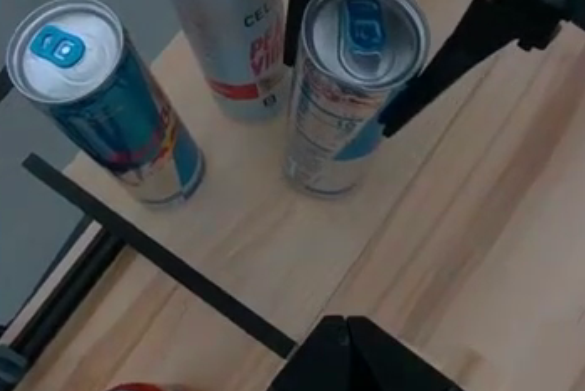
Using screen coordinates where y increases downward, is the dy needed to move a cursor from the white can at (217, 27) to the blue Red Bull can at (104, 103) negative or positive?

positive

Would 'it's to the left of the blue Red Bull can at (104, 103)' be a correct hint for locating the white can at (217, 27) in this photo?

no

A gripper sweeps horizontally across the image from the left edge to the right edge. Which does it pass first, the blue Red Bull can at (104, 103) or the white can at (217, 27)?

the blue Red Bull can

